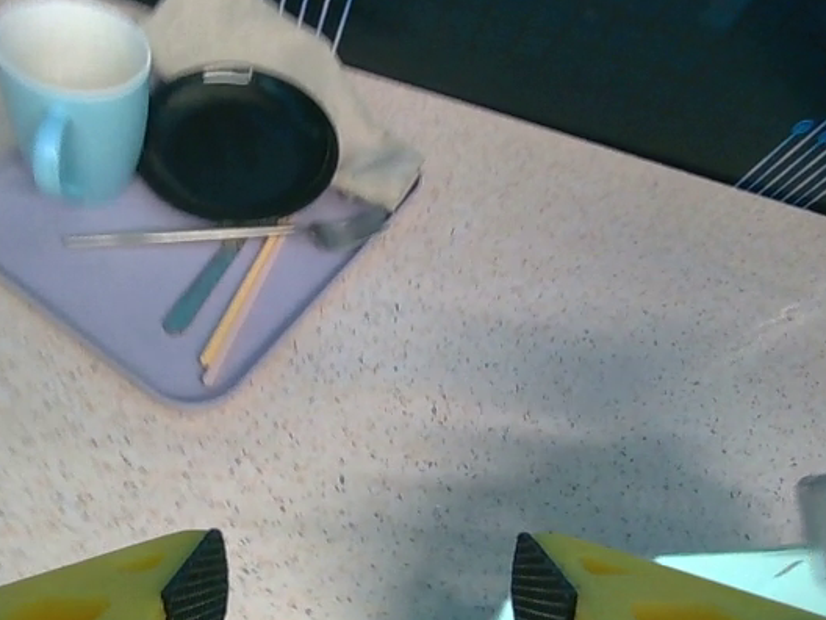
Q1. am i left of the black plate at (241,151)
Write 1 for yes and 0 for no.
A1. 0

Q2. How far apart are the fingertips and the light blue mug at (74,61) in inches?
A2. 15

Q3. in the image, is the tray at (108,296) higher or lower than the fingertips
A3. higher

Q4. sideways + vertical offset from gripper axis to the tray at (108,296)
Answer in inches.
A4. left 6, down 3

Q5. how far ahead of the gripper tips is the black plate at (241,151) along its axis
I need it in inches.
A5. 16

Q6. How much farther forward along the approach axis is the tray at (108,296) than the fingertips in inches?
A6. 11

